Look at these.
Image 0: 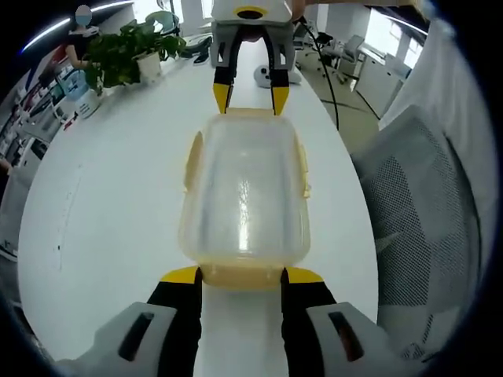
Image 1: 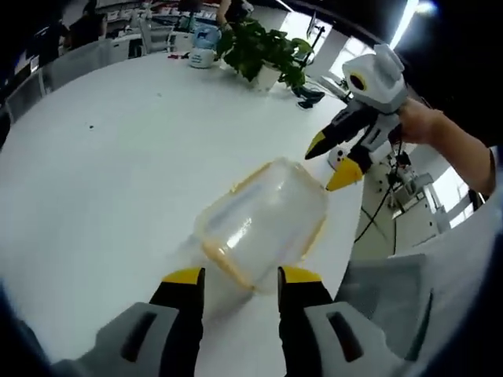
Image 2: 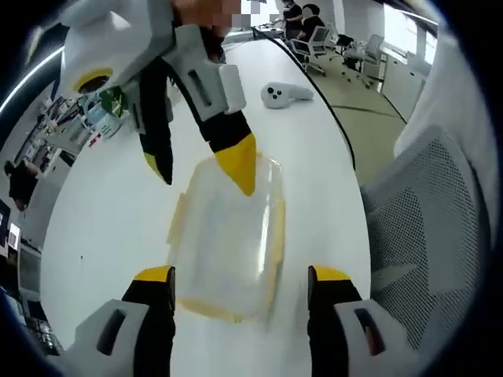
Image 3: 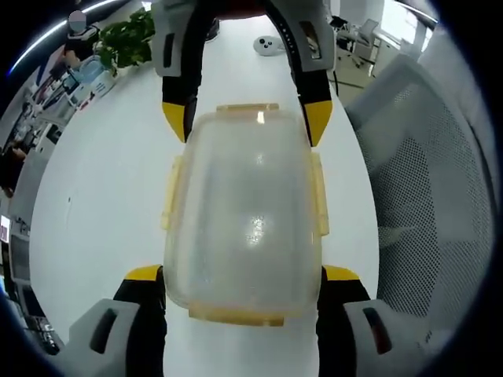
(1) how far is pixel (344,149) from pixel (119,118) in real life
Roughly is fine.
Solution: 49 cm
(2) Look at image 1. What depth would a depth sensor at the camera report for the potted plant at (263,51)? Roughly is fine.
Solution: 41 cm
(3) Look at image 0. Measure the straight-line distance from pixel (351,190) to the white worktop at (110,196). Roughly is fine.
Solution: 40 cm
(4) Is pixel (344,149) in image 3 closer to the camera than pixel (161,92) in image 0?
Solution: yep
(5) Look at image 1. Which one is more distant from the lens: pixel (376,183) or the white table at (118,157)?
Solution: pixel (376,183)
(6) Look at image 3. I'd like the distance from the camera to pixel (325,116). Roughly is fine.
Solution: 10 cm
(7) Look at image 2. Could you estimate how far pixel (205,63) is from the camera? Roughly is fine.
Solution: 7 cm
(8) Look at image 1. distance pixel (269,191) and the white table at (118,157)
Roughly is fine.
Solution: 28 cm
